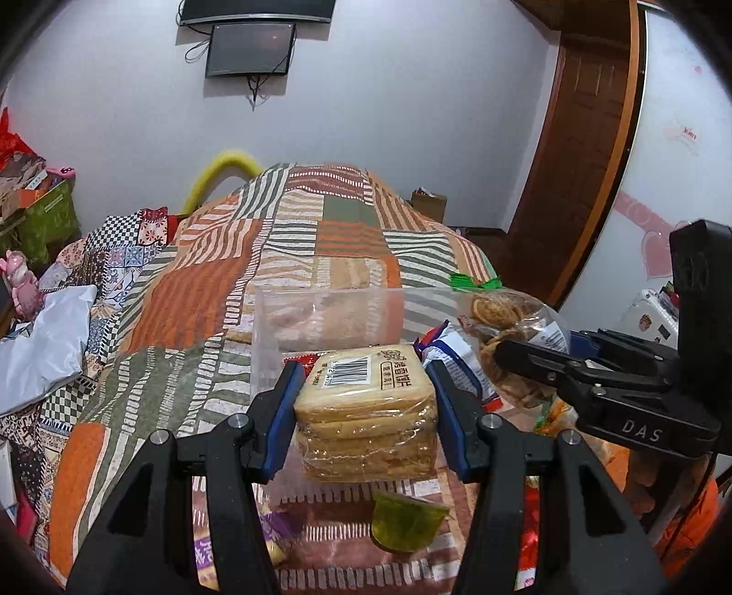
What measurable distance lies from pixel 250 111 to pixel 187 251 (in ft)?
3.383

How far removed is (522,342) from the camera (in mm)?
133

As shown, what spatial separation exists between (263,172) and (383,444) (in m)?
0.669

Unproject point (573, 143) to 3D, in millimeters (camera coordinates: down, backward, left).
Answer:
(-1074, -1368, -1463)

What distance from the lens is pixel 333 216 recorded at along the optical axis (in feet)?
1.614

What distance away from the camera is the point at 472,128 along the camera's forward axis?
4.992 feet

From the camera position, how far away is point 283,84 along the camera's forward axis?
1022mm

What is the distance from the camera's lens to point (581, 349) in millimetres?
143

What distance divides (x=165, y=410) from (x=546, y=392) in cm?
28.4

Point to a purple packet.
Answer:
(206, 554)

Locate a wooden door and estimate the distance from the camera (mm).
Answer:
(581, 151), 1324 mm

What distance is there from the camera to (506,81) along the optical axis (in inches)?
52.33

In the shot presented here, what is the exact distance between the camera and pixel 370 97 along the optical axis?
3.978ft

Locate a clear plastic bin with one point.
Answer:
(329, 316)

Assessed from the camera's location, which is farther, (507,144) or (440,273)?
(507,144)

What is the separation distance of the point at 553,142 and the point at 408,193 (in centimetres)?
124.9

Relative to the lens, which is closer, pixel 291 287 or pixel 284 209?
pixel 291 287

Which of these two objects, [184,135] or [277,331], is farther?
[184,135]

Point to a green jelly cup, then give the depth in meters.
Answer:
(404,521), 0.124 meters

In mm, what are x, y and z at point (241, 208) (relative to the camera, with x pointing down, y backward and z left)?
(-170, -496, 246)

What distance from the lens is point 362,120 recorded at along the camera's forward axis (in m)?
1.286

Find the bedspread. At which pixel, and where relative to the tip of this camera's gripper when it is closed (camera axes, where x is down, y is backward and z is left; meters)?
(220, 284), offset (-0.049, -0.190, 0.185)
